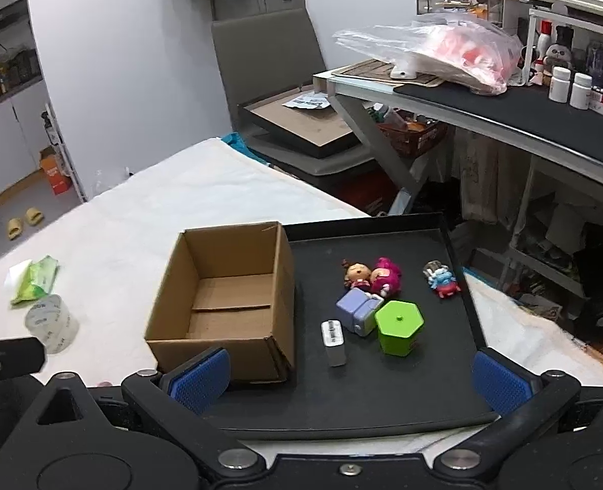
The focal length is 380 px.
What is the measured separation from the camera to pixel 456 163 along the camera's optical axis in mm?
1023

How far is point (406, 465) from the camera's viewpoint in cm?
5.3

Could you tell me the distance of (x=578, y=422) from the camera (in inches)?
2.63

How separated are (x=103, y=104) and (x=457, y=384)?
1845 mm

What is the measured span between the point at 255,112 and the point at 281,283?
29.62 inches

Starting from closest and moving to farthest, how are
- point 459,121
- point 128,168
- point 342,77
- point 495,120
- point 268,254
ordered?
1. point 495,120
2. point 459,121
3. point 268,254
4. point 342,77
5. point 128,168

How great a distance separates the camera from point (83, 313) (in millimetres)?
574

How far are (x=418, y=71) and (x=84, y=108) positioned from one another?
5.256 ft

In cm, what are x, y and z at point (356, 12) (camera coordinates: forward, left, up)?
(102.6, -15.0, 74.0)

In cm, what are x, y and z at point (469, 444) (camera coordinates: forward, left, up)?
(5.5, -2.9, -3.6)

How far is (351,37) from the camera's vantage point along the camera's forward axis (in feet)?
1.834

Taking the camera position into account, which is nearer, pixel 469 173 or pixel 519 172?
pixel 519 172

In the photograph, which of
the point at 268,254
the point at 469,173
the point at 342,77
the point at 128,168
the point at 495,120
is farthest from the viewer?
the point at 128,168

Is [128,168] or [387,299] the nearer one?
[387,299]

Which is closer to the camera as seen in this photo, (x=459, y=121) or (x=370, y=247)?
(x=459, y=121)

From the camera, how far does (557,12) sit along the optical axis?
1.345 ft

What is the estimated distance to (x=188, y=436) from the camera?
63mm

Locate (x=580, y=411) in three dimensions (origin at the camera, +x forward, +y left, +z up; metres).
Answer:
(0.066, -0.067, -0.041)

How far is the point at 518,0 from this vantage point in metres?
0.557

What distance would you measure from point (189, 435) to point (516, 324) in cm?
47.2

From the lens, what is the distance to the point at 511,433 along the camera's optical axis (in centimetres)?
5.6

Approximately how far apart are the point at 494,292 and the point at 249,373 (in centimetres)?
33.9

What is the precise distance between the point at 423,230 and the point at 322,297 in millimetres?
207
